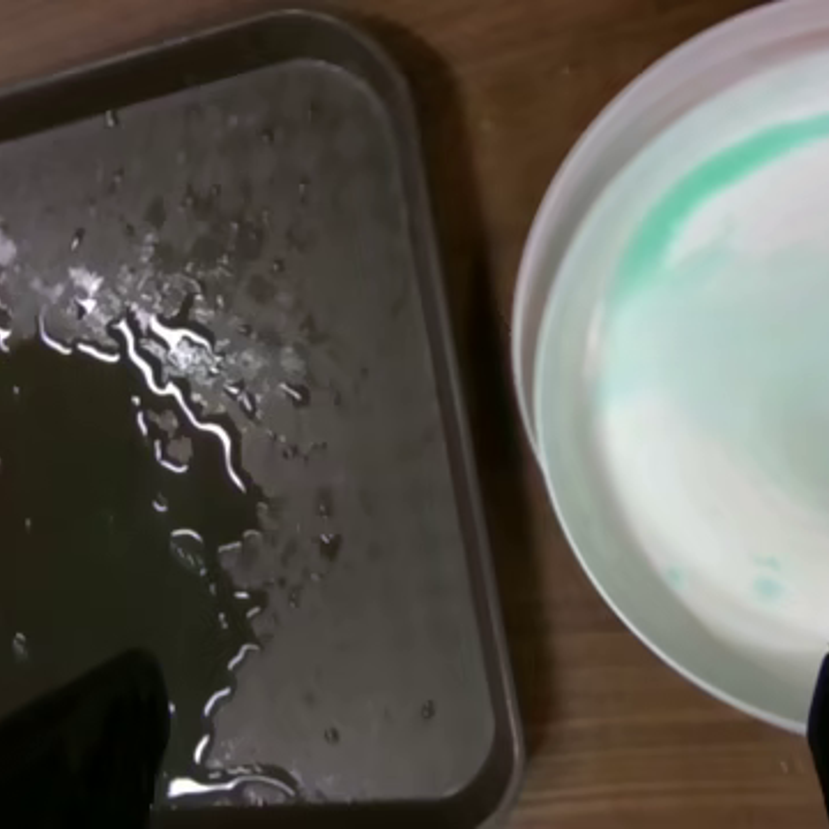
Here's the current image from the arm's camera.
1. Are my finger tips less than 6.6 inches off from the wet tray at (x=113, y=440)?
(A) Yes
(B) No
B
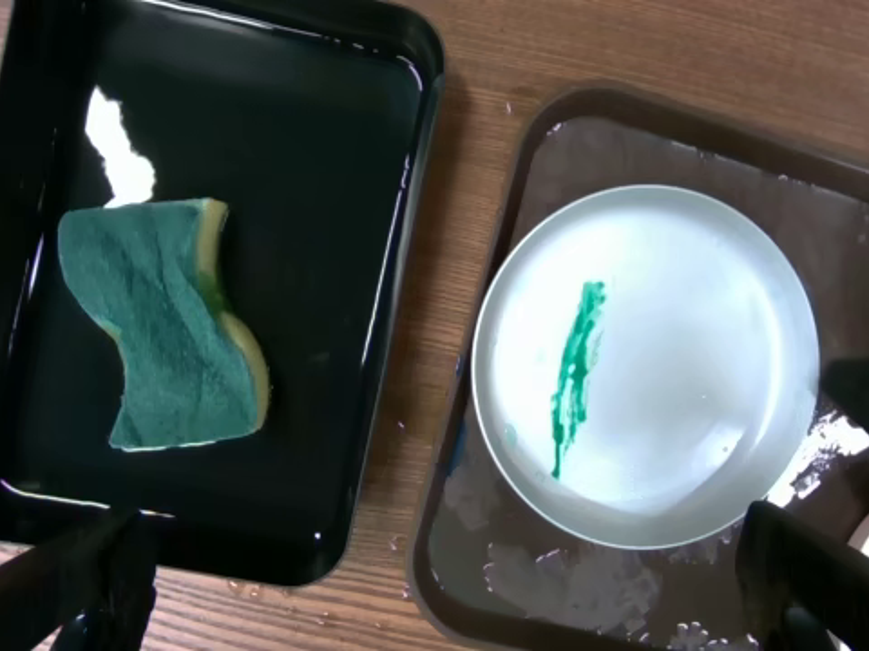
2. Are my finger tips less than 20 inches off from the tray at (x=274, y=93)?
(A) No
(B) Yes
B
